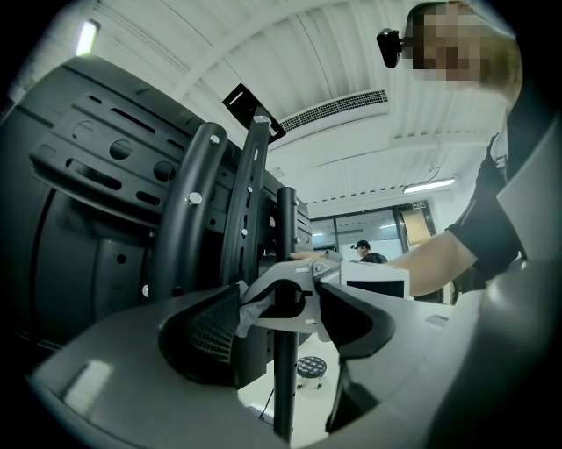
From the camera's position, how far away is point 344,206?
10.686 feet

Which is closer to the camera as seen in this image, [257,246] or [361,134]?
[257,246]

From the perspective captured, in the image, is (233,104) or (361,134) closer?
(233,104)

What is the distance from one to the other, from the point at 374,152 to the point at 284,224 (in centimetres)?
196.4

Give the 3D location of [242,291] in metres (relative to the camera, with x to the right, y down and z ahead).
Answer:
(-0.054, 0.098, 0.171)

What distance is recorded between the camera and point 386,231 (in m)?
2.945

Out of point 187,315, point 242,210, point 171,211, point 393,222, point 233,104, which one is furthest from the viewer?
point 393,222

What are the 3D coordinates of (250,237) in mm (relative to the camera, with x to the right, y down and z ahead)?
(-56, 28, 242)

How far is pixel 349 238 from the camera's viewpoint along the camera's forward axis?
3364 mm

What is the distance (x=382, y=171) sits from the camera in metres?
2.142

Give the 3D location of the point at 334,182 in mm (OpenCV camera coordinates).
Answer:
(1127, -843, 2639)

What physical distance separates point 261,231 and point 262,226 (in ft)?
0.048

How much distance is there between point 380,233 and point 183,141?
4003 mm

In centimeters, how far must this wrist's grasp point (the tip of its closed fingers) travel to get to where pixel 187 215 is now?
11.8

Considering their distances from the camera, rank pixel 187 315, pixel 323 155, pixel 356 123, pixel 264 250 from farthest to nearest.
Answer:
pixel 323 155 → pixel 356 123 → pixel 264 250 → pixel 187 315

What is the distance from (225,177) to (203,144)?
0.271ft

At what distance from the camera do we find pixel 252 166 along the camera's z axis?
283 mm

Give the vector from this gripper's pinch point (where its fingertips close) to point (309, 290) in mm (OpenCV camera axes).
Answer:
(26, 29, 37)

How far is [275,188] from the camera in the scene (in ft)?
1.753

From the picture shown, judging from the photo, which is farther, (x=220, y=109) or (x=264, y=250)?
(x=220, y=109)

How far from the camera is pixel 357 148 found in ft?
4.528

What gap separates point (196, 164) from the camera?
13.3cm

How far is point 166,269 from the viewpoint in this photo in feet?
0.305

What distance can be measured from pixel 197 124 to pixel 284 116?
1473 millimetres

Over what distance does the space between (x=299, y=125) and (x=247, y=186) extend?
1.314 m

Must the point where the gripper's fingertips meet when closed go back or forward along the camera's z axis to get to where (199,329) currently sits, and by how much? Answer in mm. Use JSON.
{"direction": "back", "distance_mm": 66}

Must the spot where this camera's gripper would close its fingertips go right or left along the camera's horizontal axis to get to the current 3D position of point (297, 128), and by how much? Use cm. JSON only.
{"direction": "right", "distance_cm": 16.0}
